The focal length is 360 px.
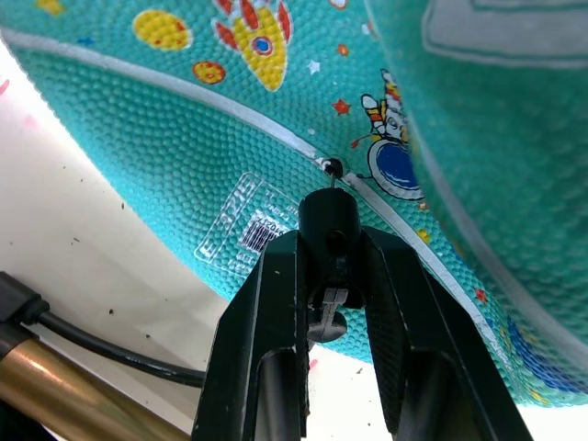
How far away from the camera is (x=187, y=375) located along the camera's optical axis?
0.192 m

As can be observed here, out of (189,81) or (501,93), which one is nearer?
(501,93)

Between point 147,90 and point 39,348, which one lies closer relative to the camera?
point 147,90

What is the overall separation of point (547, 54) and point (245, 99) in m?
0.071

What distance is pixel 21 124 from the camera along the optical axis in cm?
19.8

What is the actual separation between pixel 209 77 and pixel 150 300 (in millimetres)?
151

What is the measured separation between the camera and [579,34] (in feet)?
0.141

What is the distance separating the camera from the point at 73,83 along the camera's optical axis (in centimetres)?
8.6

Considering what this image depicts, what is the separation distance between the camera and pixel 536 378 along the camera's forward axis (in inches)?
3.14

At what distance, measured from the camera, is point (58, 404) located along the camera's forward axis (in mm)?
176

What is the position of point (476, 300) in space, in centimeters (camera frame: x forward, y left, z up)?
(10.2, -5.2, -2.4)

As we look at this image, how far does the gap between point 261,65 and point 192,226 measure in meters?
0.053

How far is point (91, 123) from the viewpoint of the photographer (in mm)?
93

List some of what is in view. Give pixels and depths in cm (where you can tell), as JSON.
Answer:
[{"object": "ball", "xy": [276, 118], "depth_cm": 10.3}, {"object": "needle", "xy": [332, 185]}]

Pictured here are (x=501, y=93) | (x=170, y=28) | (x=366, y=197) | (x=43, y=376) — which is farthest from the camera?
(x=43, y=376)

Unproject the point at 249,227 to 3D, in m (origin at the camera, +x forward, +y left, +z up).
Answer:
(0.116, 0.014, -0.003)

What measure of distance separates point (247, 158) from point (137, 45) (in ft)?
0.135

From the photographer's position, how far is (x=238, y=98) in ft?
0.322
